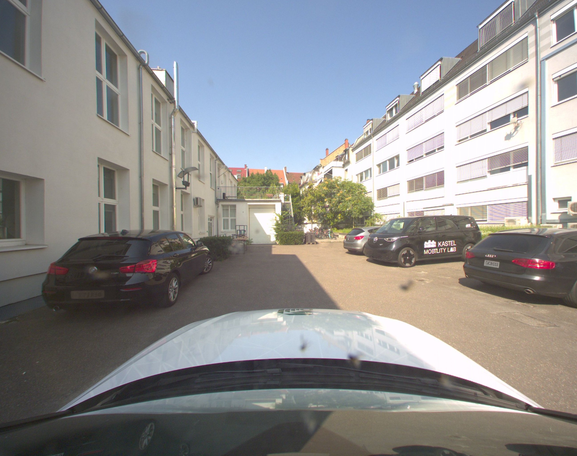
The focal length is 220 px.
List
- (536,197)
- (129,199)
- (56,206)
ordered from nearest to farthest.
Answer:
1. (56,206)
2. (129,199)
3. (536,197)

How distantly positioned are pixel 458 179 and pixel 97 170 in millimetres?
20834

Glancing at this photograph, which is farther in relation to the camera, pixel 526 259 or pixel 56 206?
pixel 56 206

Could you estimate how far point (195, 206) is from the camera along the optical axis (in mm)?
13637

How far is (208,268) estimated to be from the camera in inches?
270

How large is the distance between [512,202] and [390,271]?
470 inches

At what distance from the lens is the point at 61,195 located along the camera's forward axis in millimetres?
5112

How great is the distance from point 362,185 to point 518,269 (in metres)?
23.3

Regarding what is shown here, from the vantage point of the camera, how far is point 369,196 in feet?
89.5

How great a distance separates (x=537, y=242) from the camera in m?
4.09

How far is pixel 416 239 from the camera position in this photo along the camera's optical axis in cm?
806

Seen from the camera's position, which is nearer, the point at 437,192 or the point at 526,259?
the point at 526,259

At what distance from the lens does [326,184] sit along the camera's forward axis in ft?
85.5

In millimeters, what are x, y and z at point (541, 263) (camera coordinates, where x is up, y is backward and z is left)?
(-683, -4085, -4707)

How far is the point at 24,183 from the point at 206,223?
1150cm

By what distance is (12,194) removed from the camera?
5.22 meters

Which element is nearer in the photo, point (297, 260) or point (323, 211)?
point (297, 260)

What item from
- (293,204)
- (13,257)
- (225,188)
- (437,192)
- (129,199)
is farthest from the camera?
(293,204)

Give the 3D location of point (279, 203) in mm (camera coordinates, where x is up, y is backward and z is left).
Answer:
(2057, -19617, 1159)

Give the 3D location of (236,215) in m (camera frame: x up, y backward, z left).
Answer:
(0.98, -19.93, 5.21)

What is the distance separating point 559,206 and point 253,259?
15.8m

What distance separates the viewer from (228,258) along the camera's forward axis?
9978 millimetres

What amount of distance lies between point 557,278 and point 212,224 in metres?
18.8
